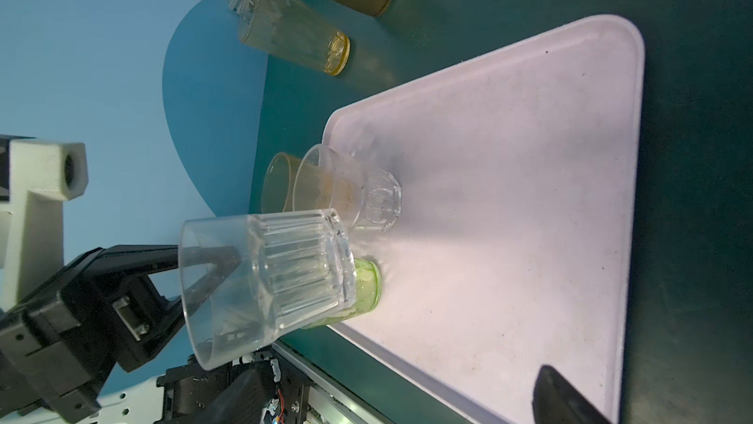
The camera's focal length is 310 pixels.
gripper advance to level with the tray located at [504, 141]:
0.187 m
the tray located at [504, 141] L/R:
Right
